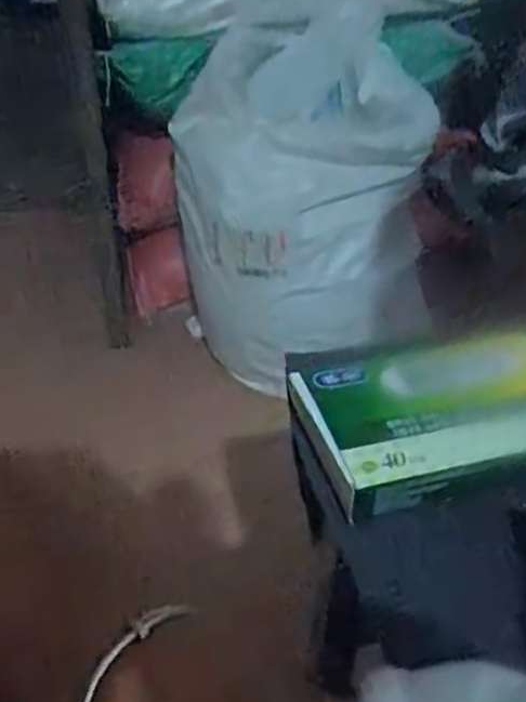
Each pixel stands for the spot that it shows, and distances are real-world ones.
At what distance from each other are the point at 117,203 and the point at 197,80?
0.29 m

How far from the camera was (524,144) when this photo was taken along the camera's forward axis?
56.54 inches

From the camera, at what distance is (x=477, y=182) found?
58.49 inches

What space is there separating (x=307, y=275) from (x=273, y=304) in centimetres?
6.9

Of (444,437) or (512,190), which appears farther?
(512,190)

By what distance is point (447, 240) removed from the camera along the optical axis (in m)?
1.58

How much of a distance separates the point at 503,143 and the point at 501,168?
0.204 feet

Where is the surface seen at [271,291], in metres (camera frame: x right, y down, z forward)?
(0.012, -0.085, 1.054)

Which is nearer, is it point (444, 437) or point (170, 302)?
point (444, 437)

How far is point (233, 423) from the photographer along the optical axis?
1147mm

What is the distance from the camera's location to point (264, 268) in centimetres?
103.8

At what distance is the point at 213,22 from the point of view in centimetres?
111.0

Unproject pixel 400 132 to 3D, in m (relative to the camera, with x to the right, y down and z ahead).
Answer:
(0.194, -0.307, 1.044)

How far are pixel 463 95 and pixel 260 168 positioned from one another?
0.50 metres

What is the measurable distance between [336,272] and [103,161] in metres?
0.45

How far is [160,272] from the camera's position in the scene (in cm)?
131.9

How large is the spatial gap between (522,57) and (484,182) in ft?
0.86

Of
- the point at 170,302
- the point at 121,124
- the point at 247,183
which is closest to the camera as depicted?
the point at 247,183

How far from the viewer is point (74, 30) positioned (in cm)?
106.9

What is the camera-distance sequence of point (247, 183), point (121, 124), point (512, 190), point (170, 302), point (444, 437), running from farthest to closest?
point (512, 190) → point (170, 302) → point (121, 124) → point (247, 183) → point (444, 437)

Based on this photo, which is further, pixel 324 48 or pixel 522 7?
pixel 522 7

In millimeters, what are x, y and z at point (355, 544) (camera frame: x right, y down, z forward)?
(43, 91, 340)

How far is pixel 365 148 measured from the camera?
40.68 inches
